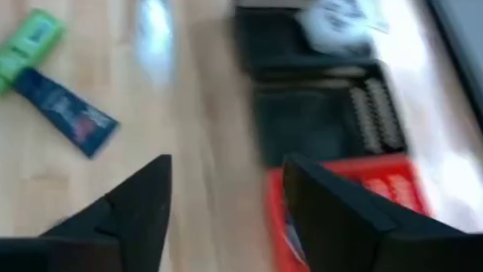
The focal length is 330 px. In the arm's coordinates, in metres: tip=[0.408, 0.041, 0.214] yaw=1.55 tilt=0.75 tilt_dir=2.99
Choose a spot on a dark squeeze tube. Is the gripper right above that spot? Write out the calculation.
Dark squeeze tube: pixel (82, 123)
Where the gripper would land: (188, 223)
Gap right in the picture ≈ -0.109 m
Gap up in the picture ≈ 0.092 m
Picture right, in the arm's axes = (cos(yaw), sin(yaw)) = (cos(1.55), sin(1.55)) = (0.021, 1.000)
Picture up, in the arm's axes = (-sin(yaw), cos(yaw)) = (-1.000, 0.021)
Move = gap right × picture right + gap up × picture up = -0.109 × (0.021, 1.000) + 0.092 × (-1.000, 0.021) = (-0.094, -0.107) m
Goal = tip + move = (0.408, 0.041) + (-0.094, -0.107) = (0.314, -0.066) m
Distance to move = √((-0.094)² + (-0.107)²) = 0.142 m
Lined up (within 0.02 m)? 0.142 ≥ 0.02, so no
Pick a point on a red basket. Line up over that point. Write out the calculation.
Red basket: pixel (382, 172)
Where the gripper would land: (188, 223)
Gap right in the picture ≈ 0.193 m
Gap up in the picture ≈ 0.048 m
Picture right, in the arm's axes = (cos(yaw), sin(yaw)) = (cos(1.55), sin(1.55)) = (0.021, 1.000)
Picture up, in the arm's axes = (-sin(yaw), cos(yaw)) = (-1.000, 0.021)
Move = gap right × picture right + gap up × picture up = 0.193 × (0.021, 1.000) + 0.048 × (-1.000, 0.021) = (-0.044, 0.194) m
Goal = tip + move = (0.408, 0.041) + (-0.044, 0.194) = (0.364, 0.235) m
Distance to move = √((-0.044)² + 0.194²) = 0.199 m
Lined up already (within 0.02 m)? 0.199 ≥ 0.02, so no
